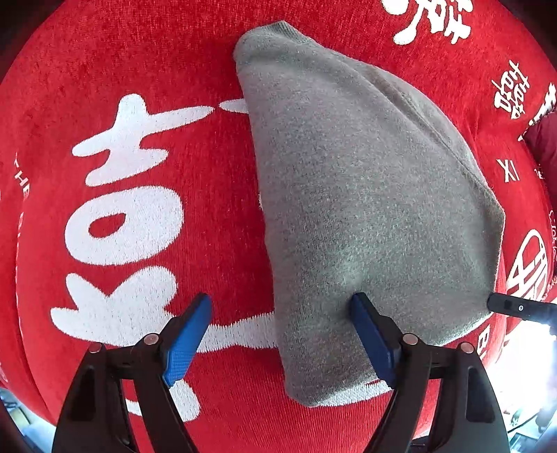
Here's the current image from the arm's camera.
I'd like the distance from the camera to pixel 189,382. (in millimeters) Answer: 127 mm
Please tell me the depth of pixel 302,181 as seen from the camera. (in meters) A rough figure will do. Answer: 0.11 m
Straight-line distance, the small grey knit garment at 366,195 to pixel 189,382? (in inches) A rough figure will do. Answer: 7 in
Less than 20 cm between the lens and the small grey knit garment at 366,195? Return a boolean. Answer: True
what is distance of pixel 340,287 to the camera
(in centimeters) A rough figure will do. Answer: 10 cm
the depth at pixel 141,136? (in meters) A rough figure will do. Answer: 0.17 m
